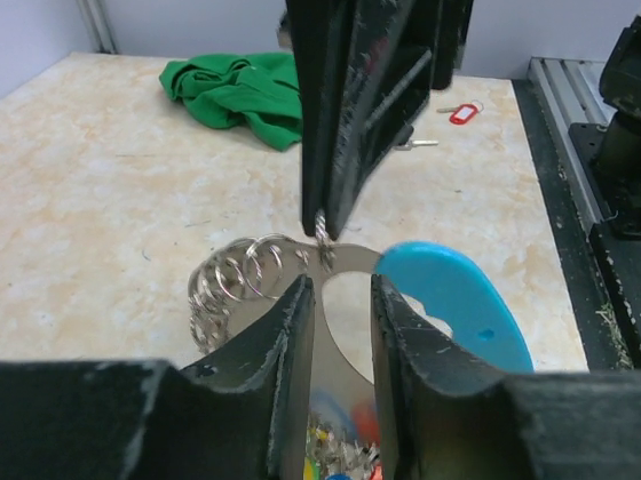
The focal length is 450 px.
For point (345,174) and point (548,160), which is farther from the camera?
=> point (548,160)
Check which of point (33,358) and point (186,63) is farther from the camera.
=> point (186,63)
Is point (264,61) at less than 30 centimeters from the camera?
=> no
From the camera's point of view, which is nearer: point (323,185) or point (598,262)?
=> point (323,185)
